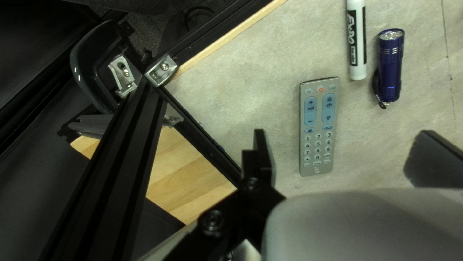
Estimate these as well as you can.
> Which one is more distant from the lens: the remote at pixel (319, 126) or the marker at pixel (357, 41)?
the remote
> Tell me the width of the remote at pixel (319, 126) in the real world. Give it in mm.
~49 millimeters
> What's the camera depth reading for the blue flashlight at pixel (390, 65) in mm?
~294 millimeters
